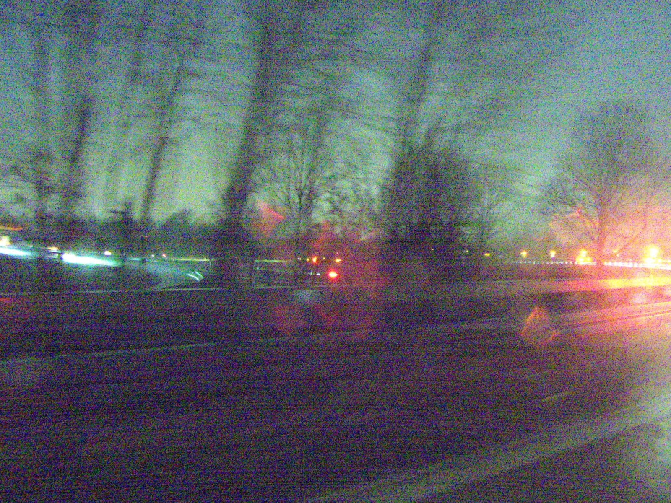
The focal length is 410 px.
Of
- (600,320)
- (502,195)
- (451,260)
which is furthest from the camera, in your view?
(451,260)

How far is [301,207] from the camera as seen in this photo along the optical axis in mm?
21608

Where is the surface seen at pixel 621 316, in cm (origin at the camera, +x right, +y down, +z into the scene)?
(461, 101, 679)

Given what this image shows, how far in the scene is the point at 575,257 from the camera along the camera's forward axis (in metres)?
79.7

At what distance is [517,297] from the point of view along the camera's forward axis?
579cm

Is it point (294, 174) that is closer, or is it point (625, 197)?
point (294, 174)

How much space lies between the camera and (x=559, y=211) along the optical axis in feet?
87.4

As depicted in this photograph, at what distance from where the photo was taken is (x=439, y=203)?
66.4 feet

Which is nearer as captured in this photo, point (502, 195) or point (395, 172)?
point (395, 172)

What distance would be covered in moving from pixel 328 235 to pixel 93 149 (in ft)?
64.2

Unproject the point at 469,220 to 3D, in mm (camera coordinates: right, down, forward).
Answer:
(5897, -1306, 18336)

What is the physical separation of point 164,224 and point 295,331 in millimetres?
8933

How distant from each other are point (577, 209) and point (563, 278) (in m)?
25.6

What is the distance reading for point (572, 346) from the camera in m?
6.50

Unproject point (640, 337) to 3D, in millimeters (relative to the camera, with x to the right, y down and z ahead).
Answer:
(5509, 1495, 7599)

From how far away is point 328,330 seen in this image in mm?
15948

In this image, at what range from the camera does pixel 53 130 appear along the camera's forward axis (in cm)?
865

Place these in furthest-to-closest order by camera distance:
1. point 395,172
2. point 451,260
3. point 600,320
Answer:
point 451,260
point 395,172
point 600,320

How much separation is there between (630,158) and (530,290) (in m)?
25.3

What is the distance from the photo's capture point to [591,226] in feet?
93.1

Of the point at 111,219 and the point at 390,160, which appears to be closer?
the point at 390,160

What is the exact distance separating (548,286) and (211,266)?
8514 mm

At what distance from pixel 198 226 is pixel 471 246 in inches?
824
